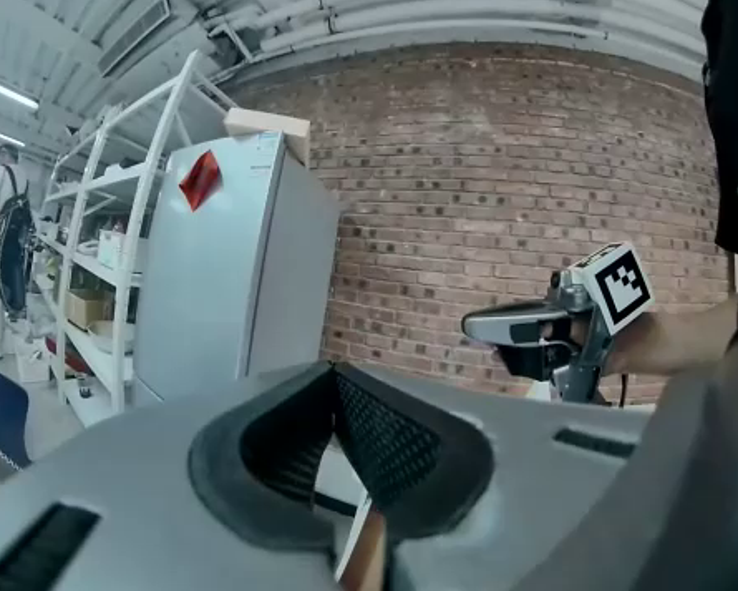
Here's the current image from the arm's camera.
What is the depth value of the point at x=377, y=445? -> 9.1 centimetres
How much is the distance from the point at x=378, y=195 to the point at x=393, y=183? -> 8.7 centimetres
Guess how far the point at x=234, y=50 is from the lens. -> 102.3 centimetres
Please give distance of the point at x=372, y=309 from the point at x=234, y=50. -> 191.0 centimetres
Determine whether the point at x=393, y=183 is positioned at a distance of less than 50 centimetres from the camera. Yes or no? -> no
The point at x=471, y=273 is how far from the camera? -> 100.9 centimetres
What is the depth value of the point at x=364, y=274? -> 110.7 centimetres
